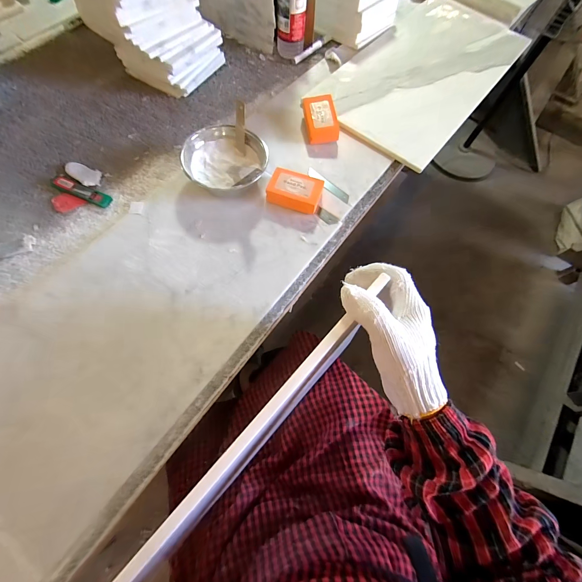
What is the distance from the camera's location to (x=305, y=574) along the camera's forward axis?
0.961ft

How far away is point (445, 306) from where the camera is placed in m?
1.368

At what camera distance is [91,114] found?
59.4 centimetres

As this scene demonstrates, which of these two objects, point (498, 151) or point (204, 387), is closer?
point (204, 387)

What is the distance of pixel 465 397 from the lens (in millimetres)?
1273

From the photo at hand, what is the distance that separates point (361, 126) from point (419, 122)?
129mm

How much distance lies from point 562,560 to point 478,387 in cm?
117.7

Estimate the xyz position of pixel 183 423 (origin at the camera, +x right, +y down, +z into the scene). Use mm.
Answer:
(-148, 183, 395)

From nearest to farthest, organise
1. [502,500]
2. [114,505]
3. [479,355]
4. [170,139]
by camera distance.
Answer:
[502,500], [114,505], [170,139], [479,355]

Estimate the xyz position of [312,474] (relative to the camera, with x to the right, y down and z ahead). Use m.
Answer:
(0.033, 0.287, 0.447)

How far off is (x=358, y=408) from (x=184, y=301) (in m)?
0.332

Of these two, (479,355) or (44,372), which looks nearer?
(44,372)

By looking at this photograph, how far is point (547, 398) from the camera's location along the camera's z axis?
3.598 feet

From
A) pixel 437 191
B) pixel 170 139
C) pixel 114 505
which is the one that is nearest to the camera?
pixel 114 505

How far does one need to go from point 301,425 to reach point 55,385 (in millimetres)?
368

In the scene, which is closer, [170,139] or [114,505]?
[114,505]

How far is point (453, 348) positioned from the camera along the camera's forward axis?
52.35 inches

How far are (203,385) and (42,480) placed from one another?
21.6 cm

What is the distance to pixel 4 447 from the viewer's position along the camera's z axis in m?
0.359

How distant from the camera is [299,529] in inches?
14.97

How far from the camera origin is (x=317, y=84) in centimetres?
65.2

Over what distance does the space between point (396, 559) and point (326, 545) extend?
0.291 feet

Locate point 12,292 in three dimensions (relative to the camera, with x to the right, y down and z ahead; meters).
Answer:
(-0.428, 0.003, 0.439)
